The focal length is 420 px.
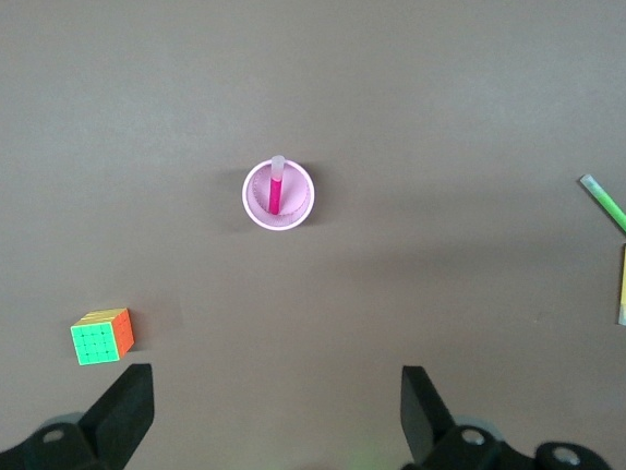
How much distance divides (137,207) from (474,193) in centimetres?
50.2

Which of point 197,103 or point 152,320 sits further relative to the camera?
point 152,320

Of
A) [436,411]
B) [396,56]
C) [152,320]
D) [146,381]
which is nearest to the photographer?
[436,411]

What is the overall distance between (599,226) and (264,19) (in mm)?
584

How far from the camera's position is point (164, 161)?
0.610 metres

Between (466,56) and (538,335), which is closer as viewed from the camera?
(466,56)

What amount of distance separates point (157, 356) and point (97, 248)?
19.2cm

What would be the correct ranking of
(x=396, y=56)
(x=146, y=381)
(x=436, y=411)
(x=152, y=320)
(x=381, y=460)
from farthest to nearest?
1. (x=381, y=460)
2. (x=152, y=320)
3. (x=396, y=56)
4. (x=146, y=381)
5. (x=436, y=411)

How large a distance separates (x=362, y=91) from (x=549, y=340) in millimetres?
491

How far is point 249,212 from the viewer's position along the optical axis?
534 mm

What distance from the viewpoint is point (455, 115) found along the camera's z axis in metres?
0.612

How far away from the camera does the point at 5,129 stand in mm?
592

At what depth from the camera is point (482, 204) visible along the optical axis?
637 millimetres

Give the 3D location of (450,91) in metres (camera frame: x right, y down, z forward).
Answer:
(0.197, -0.206, 0.605)

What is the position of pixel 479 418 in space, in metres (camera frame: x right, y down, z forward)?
(0.275, 0.303, 0.702)

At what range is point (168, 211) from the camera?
0.623 meters

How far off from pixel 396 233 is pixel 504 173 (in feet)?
0.598

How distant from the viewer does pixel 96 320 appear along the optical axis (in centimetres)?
60.6

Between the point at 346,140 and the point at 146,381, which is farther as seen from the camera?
the point at 346,140

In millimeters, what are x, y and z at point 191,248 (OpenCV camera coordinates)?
(-184, 20, 634)

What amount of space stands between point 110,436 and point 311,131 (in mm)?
535

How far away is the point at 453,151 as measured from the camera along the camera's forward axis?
24.46 inches

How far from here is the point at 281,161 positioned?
516mm
